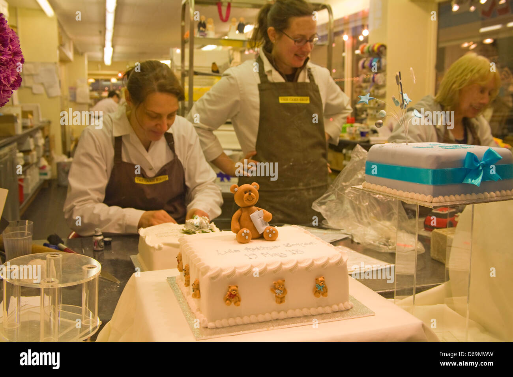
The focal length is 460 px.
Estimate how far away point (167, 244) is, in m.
1.344
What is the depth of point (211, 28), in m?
3.590
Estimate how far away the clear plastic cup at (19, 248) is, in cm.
121.0
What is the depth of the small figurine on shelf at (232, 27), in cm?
364.1
